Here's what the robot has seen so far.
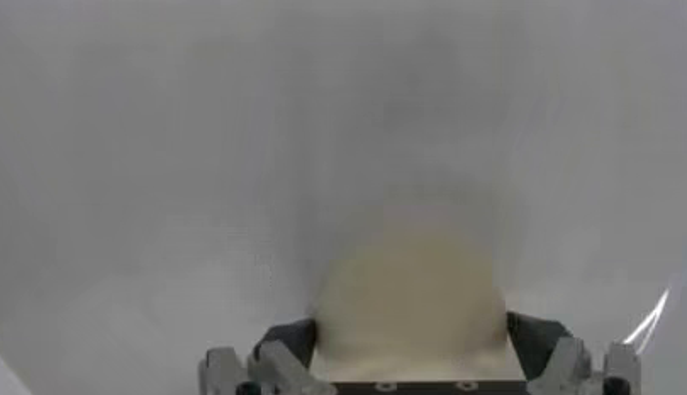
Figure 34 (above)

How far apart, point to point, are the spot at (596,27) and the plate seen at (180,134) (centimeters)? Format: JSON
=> {"answer_cm": 18.5}
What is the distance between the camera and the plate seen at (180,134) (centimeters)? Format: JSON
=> {"answer_cm": 21.5}
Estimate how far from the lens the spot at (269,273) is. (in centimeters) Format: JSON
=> {"answer_cm": 22.7}
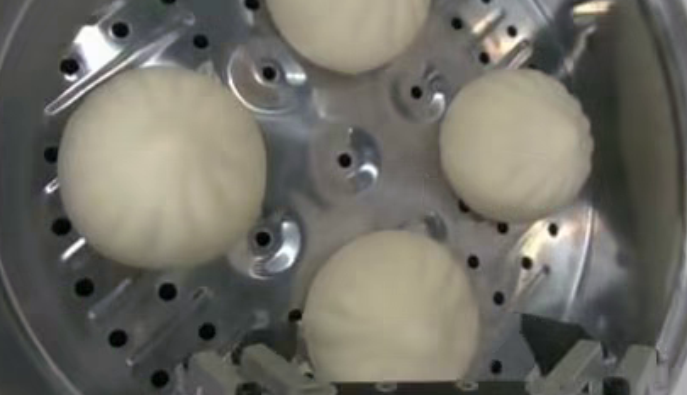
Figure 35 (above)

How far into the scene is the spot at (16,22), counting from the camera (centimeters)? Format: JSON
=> {"answer_cm": 22.1}
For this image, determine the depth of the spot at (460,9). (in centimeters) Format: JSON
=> {"answer_cm": 28.3}
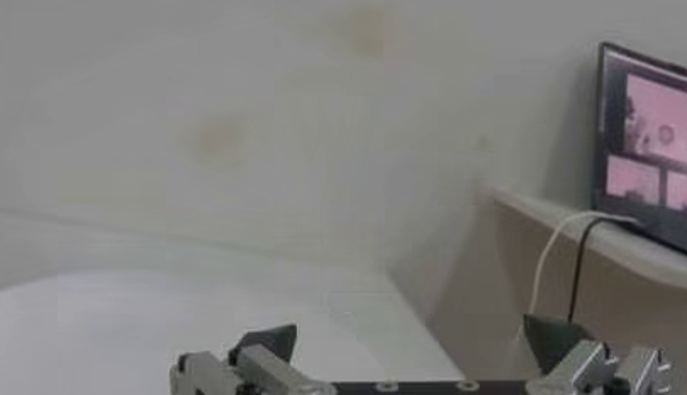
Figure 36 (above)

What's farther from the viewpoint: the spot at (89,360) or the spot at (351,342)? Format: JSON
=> {"answer": "spot at (351,342)"}
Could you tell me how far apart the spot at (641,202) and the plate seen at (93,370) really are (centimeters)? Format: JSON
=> {"answer_cm": 72.8}
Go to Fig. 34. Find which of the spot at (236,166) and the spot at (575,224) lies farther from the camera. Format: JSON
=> {"answer": "spot at (575,224)"}
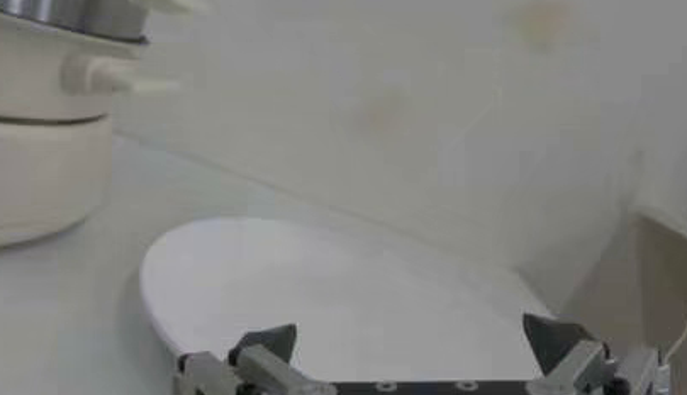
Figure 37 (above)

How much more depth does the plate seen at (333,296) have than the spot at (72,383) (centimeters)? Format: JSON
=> {"answer_cm": 18.7}
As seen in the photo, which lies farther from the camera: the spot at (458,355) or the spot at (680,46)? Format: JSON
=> {"answer": "spot at (680,46)"}
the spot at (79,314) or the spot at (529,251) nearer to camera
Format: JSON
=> {"answer": "spot at (79,314)"}
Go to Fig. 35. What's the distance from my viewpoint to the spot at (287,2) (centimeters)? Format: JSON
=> {"answer_cm": 23.1}
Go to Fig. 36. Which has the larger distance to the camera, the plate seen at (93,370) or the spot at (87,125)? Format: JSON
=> {"answer": "spot at (87,125)"}
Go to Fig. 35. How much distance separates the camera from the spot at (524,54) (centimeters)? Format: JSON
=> {"answer_cm": 28.5}
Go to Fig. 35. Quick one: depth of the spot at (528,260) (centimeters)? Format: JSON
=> {"answer_cm": 27.8}
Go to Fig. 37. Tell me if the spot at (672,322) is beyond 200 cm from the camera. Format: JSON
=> {"answer": false}
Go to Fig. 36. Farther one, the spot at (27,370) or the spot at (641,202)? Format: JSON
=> {"answer": "spot at (641,202)"}
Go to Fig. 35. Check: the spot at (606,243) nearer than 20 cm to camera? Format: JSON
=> {"answer": false}
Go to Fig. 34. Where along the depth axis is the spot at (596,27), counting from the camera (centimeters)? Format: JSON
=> {"answer_cm": 24.4}
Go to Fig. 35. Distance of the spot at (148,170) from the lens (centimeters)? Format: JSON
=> {"answer_cm": 18.7}
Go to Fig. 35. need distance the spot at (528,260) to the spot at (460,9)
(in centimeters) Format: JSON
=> {"answer_cm": 13.3}
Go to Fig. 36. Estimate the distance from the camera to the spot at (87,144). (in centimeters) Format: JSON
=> {"answer_cm": 70.1}
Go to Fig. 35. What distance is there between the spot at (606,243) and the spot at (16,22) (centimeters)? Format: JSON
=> {"answer_cm": 27.4}
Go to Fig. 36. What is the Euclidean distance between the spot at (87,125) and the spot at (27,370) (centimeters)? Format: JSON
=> {"answer_cm": 38.3}
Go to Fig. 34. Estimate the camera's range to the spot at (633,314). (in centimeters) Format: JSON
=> {"answer_cm": 26.3}
